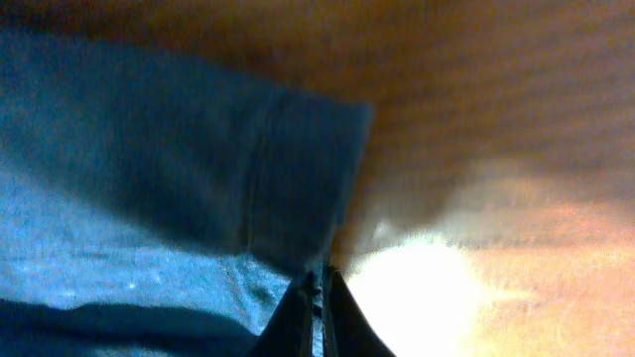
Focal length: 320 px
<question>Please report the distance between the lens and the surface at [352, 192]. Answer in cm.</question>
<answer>7.8</answer>
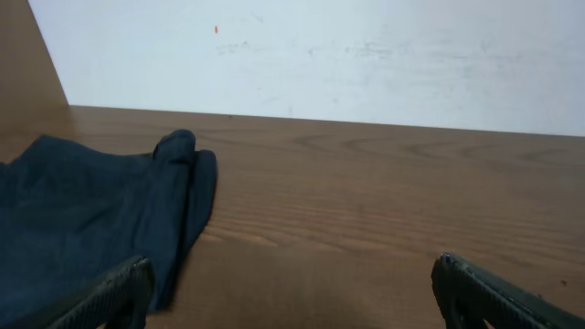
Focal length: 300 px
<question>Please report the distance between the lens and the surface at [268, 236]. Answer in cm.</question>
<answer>33.6</answer>
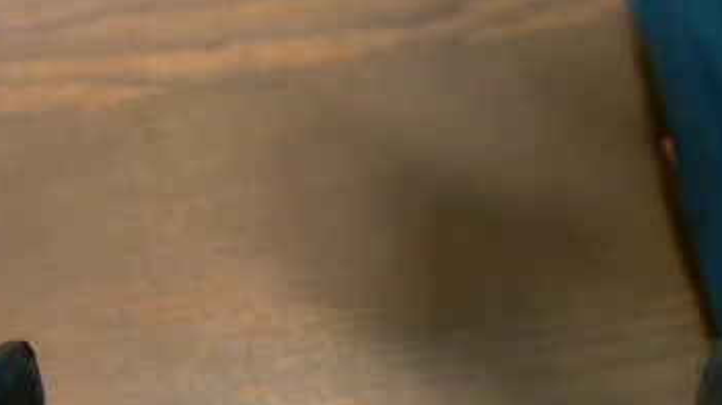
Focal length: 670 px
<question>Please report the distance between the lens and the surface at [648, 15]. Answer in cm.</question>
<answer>27.7</answer>
